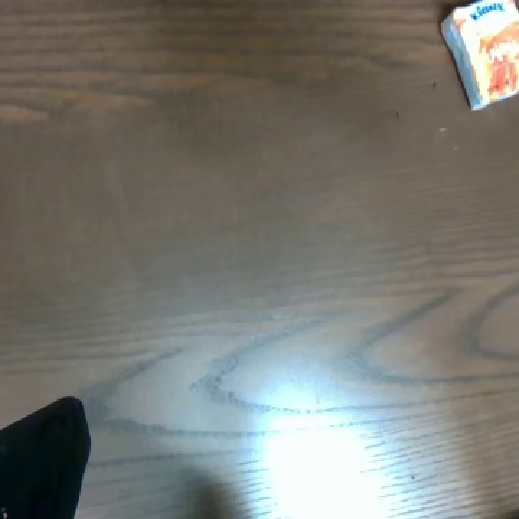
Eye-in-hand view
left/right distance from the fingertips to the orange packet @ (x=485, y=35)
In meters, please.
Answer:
0.131 meters right.
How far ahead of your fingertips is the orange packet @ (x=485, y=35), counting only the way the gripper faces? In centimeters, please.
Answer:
Approx. 31.0 centimeters.
